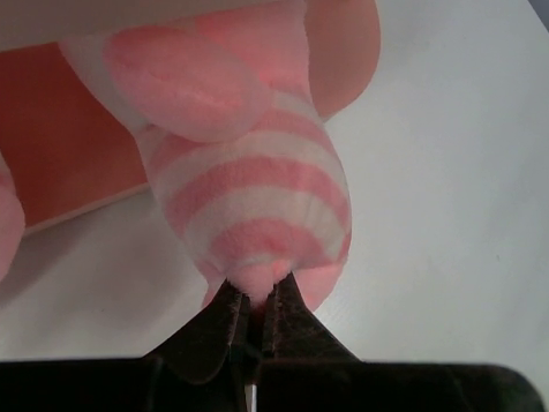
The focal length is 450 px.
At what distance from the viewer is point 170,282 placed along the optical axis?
0.801ft

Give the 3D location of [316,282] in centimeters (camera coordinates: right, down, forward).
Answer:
(1.4, 2.5, 14.4)

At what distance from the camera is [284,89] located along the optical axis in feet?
0.45

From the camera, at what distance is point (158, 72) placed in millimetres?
111

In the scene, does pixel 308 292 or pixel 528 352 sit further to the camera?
pixel 528 352

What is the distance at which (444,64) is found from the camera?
40.8 cm

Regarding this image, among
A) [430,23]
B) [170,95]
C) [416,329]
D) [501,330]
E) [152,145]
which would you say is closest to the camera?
[170,95]

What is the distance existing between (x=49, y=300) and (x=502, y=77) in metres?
0.44

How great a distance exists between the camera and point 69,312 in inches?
8.57

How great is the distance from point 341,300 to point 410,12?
0.27 meters

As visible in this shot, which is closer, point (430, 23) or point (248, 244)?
point (248, 244)

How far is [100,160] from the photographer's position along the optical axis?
0.21m

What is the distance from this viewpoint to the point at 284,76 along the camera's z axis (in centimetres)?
13.8

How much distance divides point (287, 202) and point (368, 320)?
20.0cm

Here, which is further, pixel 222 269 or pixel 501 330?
pixel 501 330

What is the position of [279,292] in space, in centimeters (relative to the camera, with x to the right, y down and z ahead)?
(0.1, 2.2, 11.4)

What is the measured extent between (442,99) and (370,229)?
0.502ft

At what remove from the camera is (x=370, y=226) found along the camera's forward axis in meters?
0.32

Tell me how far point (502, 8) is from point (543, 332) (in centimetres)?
33.5

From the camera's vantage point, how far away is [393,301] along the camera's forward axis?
0.31m

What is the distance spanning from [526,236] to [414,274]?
0.486 feet

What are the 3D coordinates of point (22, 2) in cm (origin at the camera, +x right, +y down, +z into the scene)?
(-3.4, -2.7, 6.2)

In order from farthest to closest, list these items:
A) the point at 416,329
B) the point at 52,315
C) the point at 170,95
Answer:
the point at 416,329, the point at 52,315, the point at 170,95
